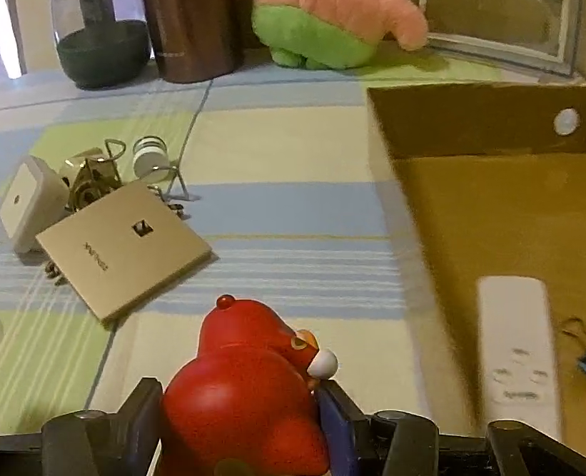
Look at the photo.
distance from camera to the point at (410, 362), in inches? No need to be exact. 11 inches
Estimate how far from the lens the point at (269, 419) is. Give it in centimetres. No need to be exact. 12 centimetres
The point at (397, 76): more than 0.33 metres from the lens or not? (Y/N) Y
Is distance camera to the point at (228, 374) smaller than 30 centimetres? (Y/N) Y
